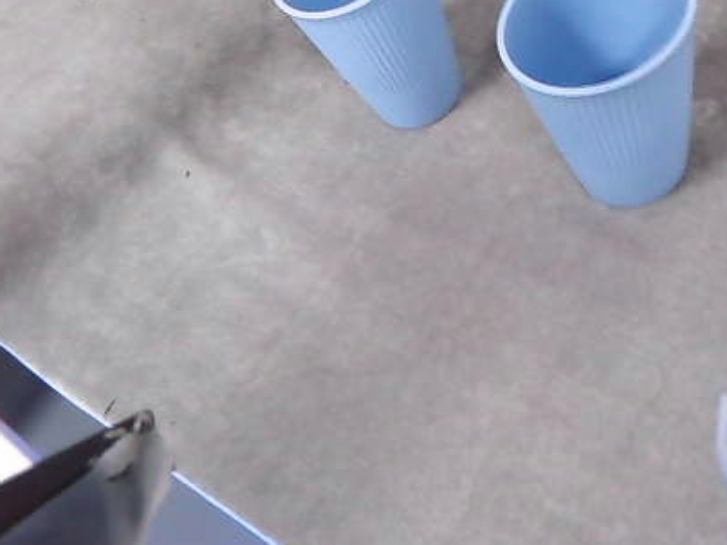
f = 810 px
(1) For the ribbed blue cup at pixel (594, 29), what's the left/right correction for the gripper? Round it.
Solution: That's 7 centimeters to the right.
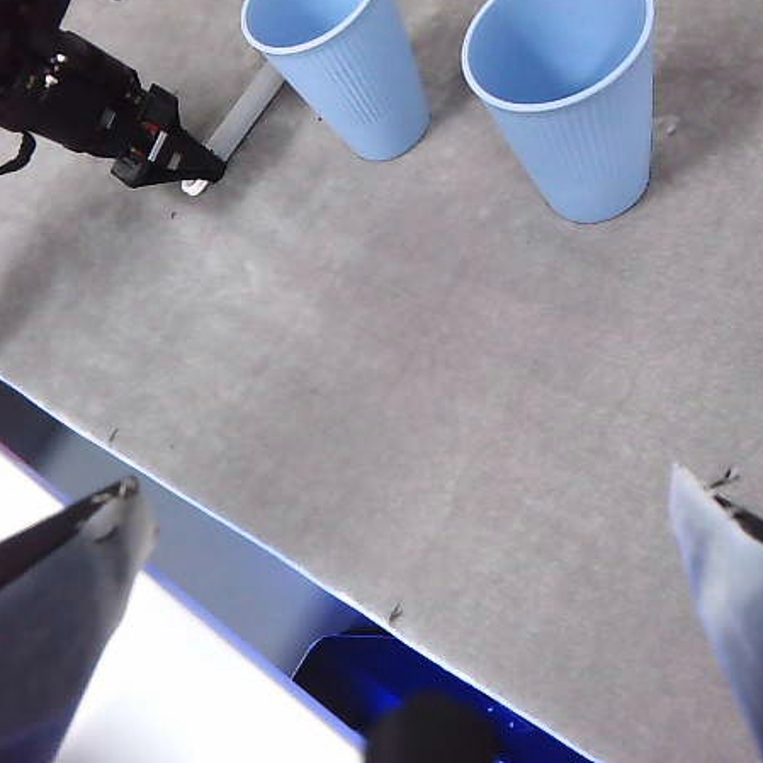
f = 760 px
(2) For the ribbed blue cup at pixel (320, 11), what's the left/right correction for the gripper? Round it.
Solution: That's 6 centimeters to the left.
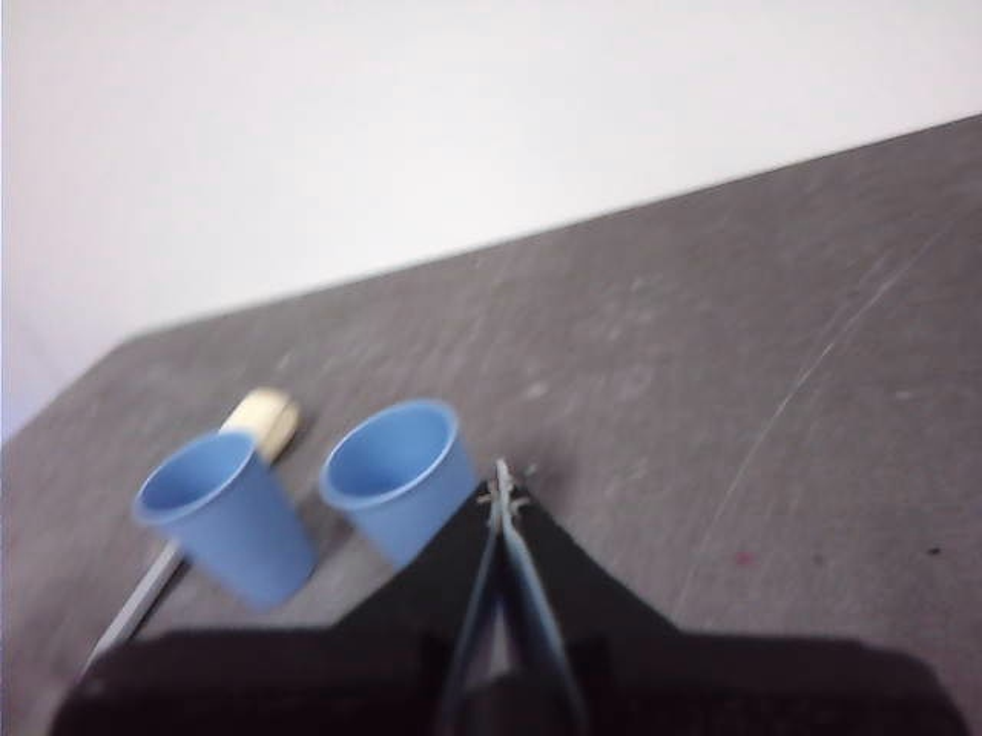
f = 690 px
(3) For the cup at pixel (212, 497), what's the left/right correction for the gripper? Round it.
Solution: That's 17 centimeters to the left.
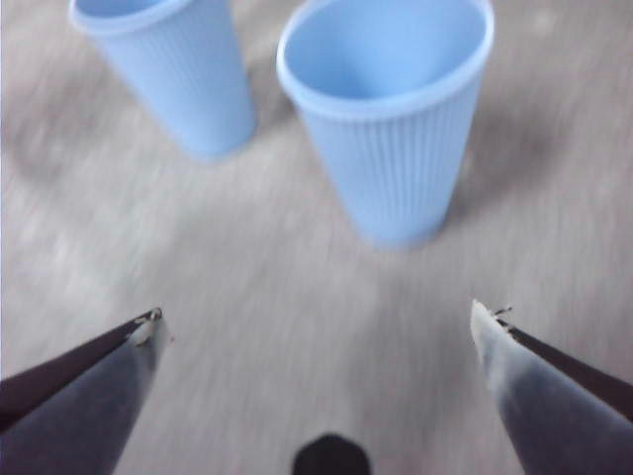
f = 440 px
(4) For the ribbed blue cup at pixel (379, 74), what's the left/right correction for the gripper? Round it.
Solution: That's 3 centimeters to the right.
